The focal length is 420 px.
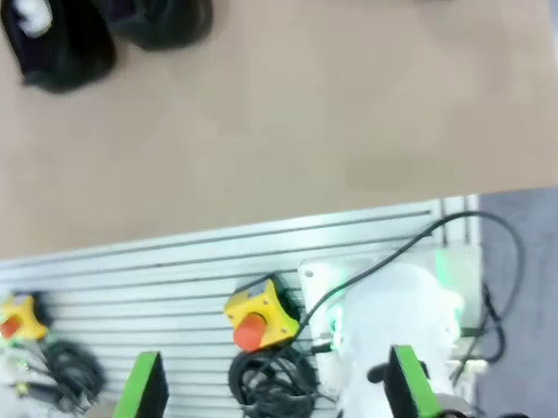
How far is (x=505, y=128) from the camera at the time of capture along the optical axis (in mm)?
325

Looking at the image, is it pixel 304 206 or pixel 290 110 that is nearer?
pixel 290 110

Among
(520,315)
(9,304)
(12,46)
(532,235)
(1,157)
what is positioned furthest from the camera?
(520,315)

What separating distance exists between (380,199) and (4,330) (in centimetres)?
69.0

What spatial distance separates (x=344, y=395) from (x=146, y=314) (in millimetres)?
397

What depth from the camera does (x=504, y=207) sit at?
1187 millimetres

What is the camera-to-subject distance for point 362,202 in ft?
1.235

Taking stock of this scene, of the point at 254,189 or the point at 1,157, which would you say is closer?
the point at 254,189

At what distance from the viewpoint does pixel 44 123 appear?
40.9cm

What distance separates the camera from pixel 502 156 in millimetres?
334

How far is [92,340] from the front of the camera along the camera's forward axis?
27.72 inches

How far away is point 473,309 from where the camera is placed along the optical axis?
0.506 metres

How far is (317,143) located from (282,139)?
1.26 inches

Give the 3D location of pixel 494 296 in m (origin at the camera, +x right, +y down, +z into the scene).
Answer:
(0.740, 0.287, 1.275)

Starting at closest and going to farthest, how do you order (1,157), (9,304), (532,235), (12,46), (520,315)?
(12,46) < (1,157) < (9,304) < (532,235) < (520,315)

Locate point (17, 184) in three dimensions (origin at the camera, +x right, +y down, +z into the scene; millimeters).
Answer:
(-323, -35, 446)

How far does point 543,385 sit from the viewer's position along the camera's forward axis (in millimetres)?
1360

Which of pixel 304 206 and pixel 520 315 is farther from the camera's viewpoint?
pixel 520 315

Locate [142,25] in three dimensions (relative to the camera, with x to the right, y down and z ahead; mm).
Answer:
(-94, -130, 263)

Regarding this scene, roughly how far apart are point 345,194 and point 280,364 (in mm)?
344

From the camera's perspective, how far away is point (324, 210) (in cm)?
38.7

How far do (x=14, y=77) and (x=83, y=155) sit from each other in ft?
0.443

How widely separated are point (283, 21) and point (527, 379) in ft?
5.442
